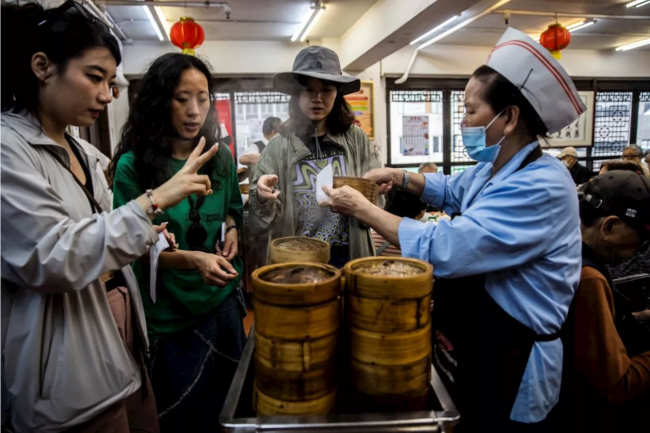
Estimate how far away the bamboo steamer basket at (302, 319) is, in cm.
105.3
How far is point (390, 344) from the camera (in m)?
1.083
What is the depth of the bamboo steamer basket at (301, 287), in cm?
108.9
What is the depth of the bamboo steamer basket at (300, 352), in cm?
106.8
